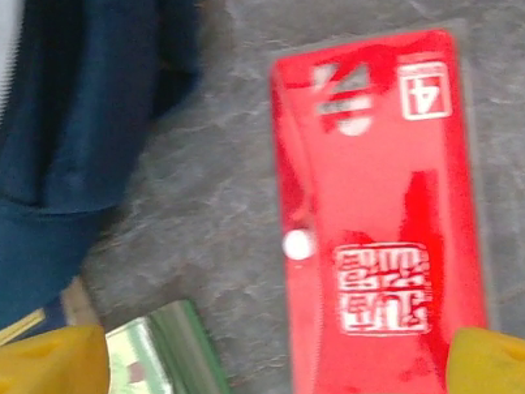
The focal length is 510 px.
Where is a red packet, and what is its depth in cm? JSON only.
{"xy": [377, 243], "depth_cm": 20.3}
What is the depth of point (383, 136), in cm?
20.6
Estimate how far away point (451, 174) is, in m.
0.20
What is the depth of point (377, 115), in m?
0.21
